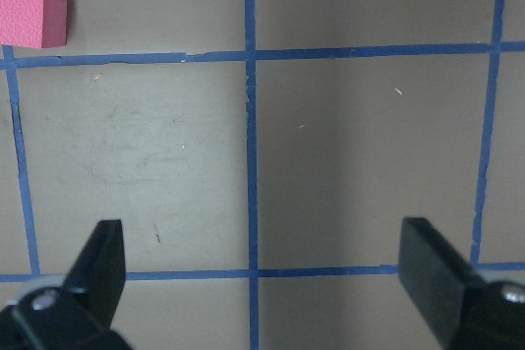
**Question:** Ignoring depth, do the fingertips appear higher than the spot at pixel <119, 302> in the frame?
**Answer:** yes

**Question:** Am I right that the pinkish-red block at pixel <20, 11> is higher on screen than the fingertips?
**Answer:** yes

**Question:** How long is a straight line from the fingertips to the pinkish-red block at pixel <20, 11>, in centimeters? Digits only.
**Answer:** 32.1

